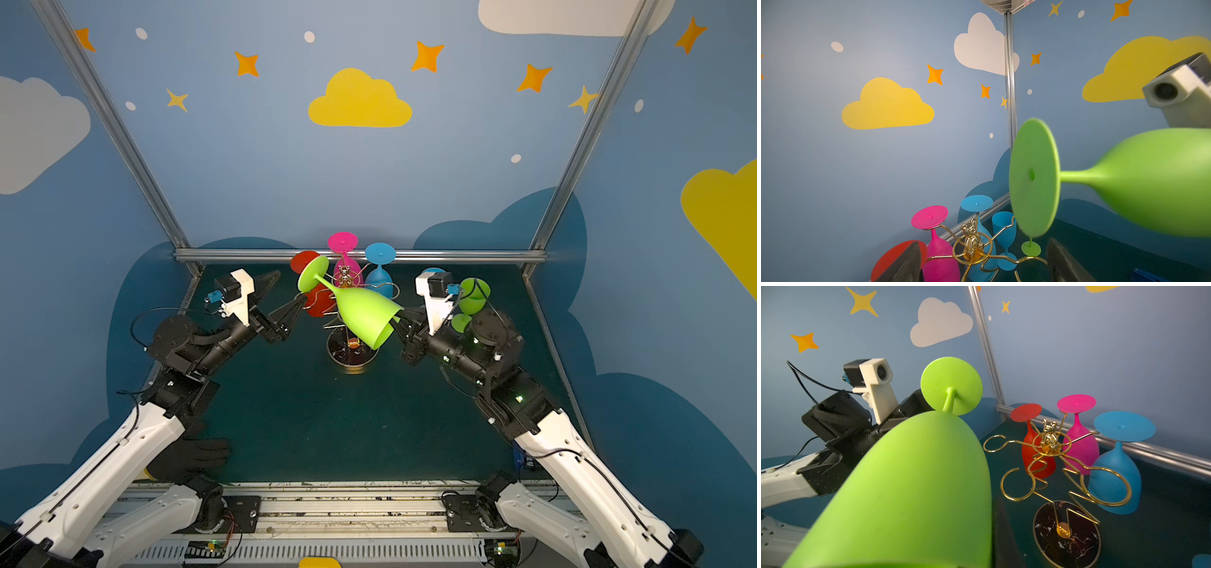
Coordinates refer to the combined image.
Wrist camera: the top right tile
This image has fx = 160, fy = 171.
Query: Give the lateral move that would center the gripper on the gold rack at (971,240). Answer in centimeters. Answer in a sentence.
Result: Laterally, the gold rack at (971,240) lies away from the gripper tips by 1.4 cm left.
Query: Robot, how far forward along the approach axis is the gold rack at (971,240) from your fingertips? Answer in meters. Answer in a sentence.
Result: The approach depth from the fingertips to the gold rack at (971,240) is about 0.107 m.
